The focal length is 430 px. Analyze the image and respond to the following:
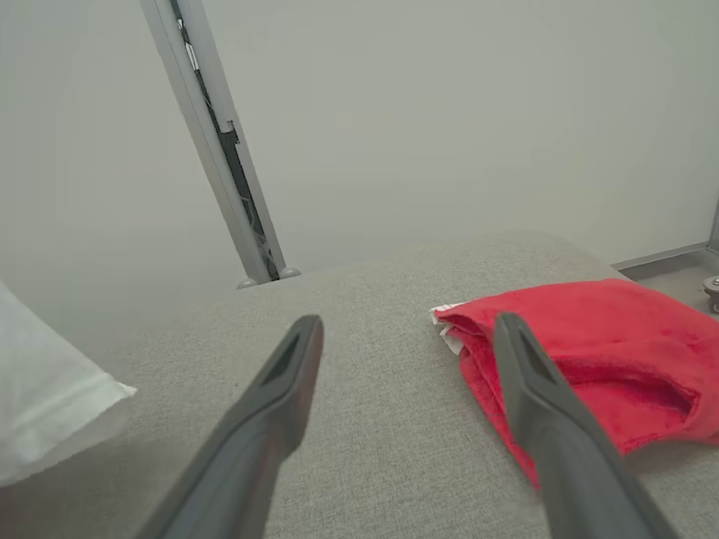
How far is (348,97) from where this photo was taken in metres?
0.68

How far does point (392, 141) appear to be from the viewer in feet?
2.36

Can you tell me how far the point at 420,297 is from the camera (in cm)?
38.1

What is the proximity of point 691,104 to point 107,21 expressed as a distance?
3.154 ft

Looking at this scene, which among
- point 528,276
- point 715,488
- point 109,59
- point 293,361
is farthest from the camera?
point 109,59

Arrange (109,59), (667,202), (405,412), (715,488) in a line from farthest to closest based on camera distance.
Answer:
(667,202)
(109,59)
(405,412)
(715,488)

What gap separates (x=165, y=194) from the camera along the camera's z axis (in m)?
0.70

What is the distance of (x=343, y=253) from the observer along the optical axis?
0.80 m

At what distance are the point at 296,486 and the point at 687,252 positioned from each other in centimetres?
103.7

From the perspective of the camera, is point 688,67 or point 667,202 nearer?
point 688,67

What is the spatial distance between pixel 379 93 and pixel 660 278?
0.75 meters

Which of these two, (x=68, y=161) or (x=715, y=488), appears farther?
(x=68, y=161)

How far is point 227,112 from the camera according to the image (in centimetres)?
67.4

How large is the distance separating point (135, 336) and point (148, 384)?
10.0cm

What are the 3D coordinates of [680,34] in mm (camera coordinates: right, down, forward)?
(551, -407, 688)

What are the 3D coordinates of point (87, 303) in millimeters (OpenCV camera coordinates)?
(-459, 58, 763)

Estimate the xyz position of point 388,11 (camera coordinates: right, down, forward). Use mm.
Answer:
(43, -377, 636)

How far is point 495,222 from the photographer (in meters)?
0.81

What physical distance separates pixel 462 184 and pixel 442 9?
0.895 ft

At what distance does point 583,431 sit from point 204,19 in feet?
2.32

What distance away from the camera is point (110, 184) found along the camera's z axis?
0.69 m

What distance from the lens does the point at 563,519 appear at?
6.2 centimetres

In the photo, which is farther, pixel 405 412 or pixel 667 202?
pixel 667 202
